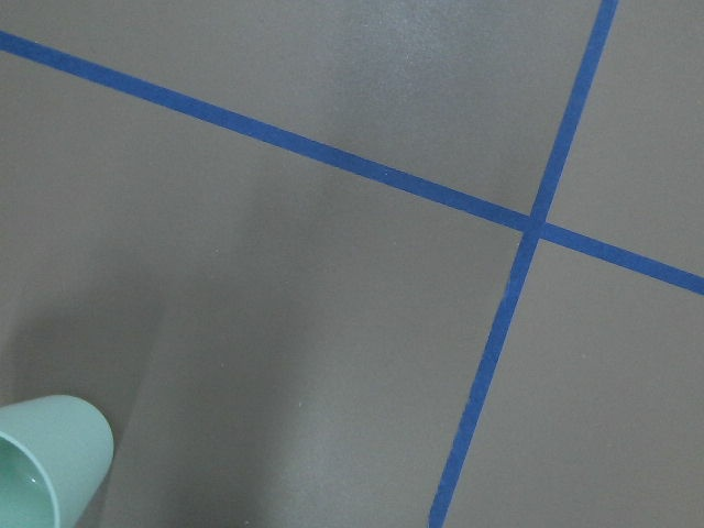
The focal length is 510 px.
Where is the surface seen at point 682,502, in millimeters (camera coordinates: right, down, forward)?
(202, 147, 308)

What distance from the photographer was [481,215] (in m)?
0.297

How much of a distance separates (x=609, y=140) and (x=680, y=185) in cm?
5.2

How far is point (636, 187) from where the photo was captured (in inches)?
11.94

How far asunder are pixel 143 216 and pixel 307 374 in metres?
0.129

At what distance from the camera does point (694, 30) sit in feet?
0.990

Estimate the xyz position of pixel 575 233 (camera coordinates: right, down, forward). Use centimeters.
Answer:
(13.3, -1.7, 30.2)

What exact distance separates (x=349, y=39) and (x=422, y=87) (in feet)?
0.165

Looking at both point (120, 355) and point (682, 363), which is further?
point (682, 363)

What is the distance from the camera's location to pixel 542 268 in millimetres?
300

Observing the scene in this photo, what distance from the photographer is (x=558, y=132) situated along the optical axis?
0.299 meters

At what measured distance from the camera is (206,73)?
0.285 meters

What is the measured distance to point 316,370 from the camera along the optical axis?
0.292 meters

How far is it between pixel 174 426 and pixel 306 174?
16.1cm

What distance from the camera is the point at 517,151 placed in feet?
0.977

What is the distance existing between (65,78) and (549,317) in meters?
0.307

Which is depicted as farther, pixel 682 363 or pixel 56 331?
pixel 682 363

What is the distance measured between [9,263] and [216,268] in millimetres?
113

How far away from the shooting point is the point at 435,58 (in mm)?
293

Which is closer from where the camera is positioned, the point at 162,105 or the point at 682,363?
the point at 162,105

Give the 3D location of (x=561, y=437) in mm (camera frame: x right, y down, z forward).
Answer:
(125, 105, 302)
